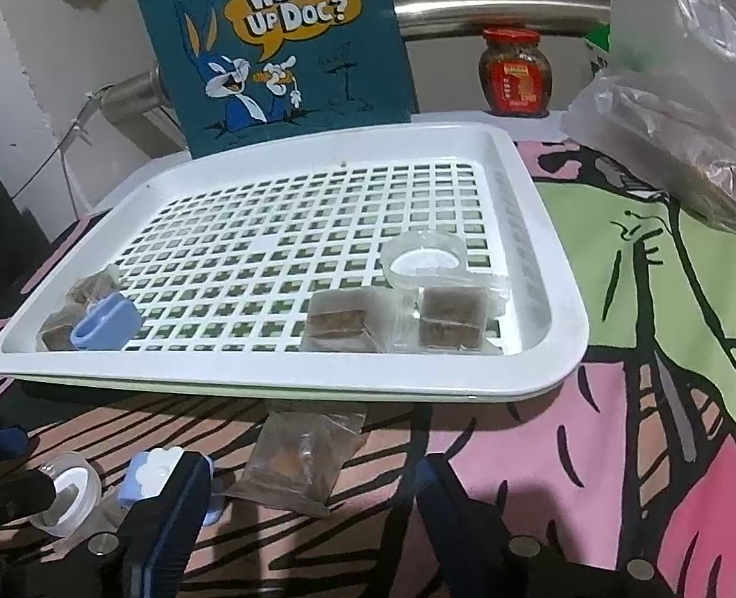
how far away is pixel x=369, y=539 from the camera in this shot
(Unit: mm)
Its depth is about 122 mm.

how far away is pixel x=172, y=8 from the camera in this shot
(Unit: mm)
Its depth is about 354 mm.

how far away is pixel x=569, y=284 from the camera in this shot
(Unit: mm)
Its depth is about 150 mm.

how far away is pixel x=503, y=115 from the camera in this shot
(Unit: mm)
Its depth is about 442 mm.

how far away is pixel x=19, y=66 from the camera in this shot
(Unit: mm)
Its depth is about 344 mm.

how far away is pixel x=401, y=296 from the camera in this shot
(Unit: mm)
Its depth is about 178 mm.

